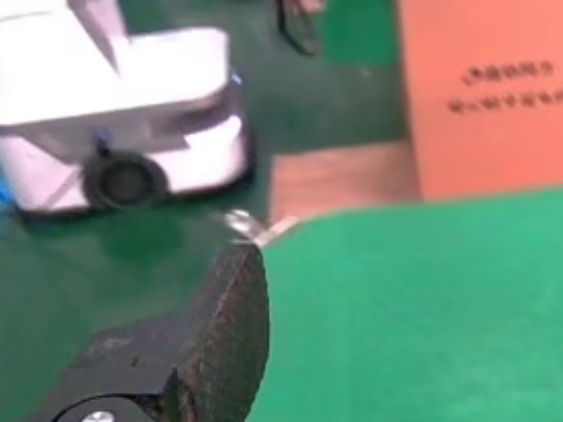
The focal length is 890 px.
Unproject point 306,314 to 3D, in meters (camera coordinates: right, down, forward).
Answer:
(0.026, 0.095, 0.829)

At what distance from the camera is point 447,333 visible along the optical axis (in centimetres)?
77.1

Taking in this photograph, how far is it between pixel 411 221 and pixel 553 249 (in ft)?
0.51

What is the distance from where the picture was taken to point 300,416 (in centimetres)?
72.4

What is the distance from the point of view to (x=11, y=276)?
2.04 metres

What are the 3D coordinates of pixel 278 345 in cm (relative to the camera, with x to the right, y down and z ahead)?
(0.1, 11.8, 80.1)

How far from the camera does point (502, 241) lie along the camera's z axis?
0.86 meters

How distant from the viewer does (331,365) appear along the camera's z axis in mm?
768

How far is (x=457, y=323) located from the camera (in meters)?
0.78

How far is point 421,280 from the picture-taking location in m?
0.84

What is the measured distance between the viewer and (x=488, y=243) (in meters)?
0.87

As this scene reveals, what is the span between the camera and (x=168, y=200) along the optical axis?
218.4cm

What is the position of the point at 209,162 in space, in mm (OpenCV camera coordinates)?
(-151, -111, 2130)
